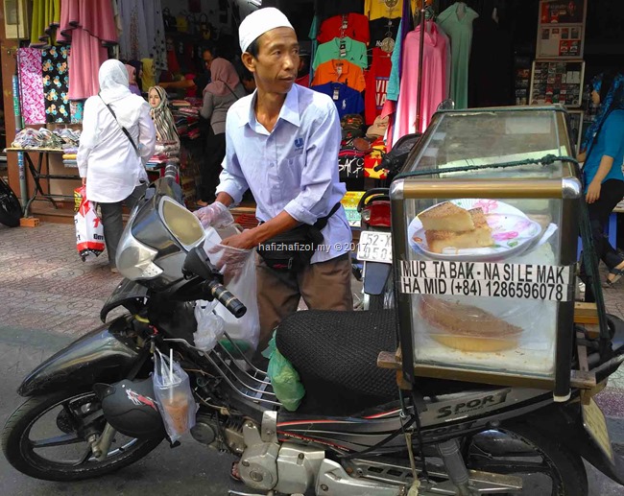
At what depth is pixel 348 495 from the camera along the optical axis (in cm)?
221

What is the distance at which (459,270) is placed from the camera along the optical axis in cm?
159

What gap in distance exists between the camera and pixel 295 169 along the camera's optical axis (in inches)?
104

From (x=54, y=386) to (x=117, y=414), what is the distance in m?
0.32

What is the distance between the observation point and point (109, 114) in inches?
215

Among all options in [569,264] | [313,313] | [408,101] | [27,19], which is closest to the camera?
[569,264]

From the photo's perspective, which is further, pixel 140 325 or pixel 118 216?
pixel 118 216

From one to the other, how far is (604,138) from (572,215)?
12.4 ft

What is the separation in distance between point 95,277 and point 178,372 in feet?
12.5

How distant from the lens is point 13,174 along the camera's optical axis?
26.8 ft

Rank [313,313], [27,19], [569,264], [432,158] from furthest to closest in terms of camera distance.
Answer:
[27,19]
[313,313]
[432,158]
[569,264]

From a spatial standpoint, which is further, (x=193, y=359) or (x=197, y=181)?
(x=197, y=181)

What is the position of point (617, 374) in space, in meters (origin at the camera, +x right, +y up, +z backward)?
(1.92, -0.79, -3.80)

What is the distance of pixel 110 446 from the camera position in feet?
9.29

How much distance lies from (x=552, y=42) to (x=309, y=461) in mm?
5544

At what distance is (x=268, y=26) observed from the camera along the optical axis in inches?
95.1

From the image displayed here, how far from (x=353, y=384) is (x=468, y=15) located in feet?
16.9

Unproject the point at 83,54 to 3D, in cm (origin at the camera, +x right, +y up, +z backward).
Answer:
(-263, 223, -696)

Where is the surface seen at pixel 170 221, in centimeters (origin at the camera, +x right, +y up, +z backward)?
(-53, 10, -227)

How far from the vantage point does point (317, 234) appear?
8.88 ft

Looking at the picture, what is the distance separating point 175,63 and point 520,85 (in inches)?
183

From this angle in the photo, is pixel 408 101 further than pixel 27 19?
No

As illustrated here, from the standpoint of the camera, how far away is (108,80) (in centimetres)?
541
